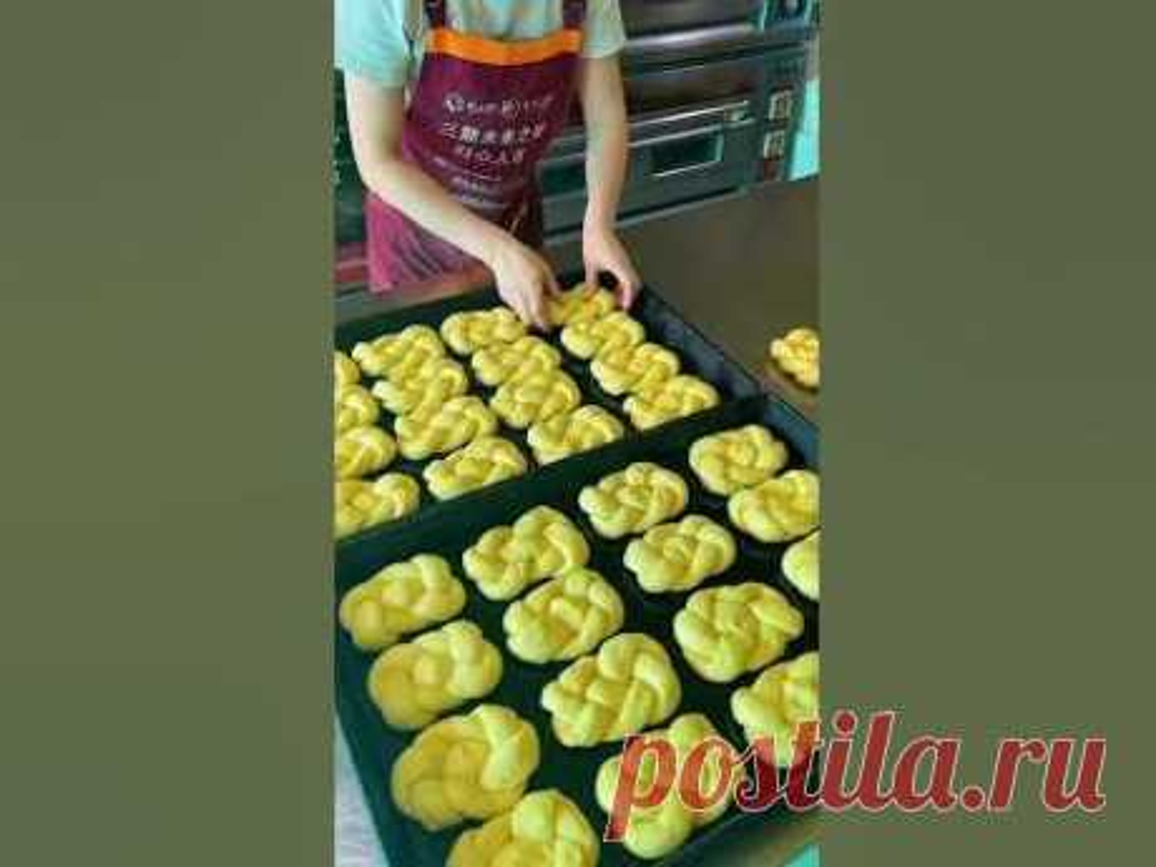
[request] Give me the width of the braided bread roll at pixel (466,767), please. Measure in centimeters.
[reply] 7.9 cm
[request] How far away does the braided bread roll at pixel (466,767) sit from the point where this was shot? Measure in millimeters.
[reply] 1048 mm
